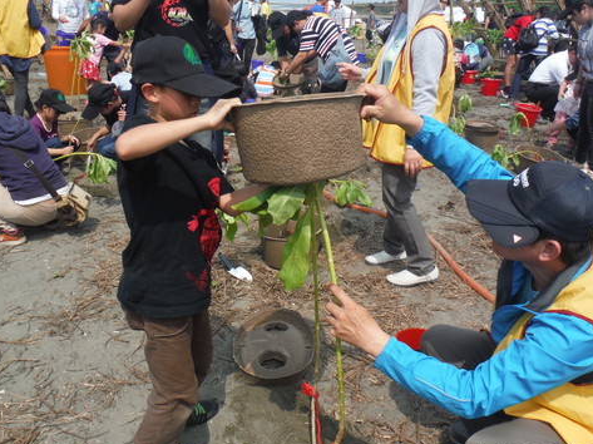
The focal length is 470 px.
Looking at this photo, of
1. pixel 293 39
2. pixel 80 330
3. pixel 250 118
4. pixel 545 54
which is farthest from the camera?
pixel 545 54

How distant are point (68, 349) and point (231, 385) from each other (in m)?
1.07

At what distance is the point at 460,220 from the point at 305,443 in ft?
10.1

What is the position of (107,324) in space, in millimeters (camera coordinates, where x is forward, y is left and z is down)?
(3147, 1231, 662)

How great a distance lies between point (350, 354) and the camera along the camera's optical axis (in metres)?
2.90

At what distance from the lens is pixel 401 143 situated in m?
3.00

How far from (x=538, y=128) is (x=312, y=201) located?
758cm

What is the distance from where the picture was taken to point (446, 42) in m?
2.87

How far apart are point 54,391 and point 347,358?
64.4 inches

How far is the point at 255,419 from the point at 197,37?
2.26m

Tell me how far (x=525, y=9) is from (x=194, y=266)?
1522cm

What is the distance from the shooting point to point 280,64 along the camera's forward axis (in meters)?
9.13

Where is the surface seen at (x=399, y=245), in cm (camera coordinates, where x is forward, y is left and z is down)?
(375, -82, 18)

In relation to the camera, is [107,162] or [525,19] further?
[525,19]

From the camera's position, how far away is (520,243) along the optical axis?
1.51 metres

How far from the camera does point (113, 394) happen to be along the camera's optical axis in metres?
2.61

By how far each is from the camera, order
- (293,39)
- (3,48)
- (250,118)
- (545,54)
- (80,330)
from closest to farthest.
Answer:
(250,118), (80,330), (3,48), (293,39), (545,54)

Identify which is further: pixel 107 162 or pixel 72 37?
pixel 72 37

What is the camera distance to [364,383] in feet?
8.80

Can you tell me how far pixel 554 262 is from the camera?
1.55 metres

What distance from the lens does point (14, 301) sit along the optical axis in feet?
11.1

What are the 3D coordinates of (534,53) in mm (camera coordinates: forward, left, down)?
(9331, -4836, -3423)

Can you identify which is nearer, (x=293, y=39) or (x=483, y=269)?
(x=483, y=269)
